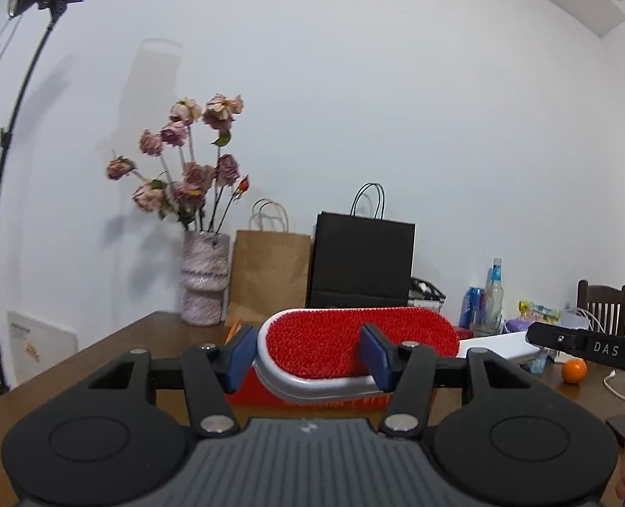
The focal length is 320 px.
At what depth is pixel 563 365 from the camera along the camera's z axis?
0.515 m

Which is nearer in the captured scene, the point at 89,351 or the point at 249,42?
the point at 89,351

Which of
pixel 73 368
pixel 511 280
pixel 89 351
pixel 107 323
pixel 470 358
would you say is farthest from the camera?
pixel 511 280

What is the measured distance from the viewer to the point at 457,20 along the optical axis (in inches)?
36.05

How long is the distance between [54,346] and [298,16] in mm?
1485

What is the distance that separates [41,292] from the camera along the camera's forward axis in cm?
83.4

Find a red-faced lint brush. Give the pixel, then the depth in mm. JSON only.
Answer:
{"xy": [319, 344], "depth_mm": 147}

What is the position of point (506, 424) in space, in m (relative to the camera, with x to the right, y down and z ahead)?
(0.042, 0.037, 0.051)

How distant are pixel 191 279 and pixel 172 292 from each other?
0.177m

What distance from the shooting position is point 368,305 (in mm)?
792

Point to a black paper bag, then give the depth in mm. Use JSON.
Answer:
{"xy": [361, 264], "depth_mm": 795}

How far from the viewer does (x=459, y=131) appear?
3.016 feet

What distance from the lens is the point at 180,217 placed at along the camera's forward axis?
0.752 meters

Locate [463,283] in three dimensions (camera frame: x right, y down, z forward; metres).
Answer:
(0.486, 0.097, 0.932)

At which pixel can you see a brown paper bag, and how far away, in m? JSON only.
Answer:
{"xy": [270, 277], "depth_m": 0.824}

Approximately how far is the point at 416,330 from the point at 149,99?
1.066 m

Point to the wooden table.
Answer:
(114, 353)

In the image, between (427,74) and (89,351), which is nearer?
(89,351)

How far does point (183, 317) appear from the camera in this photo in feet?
2.553

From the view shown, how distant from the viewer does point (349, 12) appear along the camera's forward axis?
35.02 inches

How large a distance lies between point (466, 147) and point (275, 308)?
79.7 centimetres
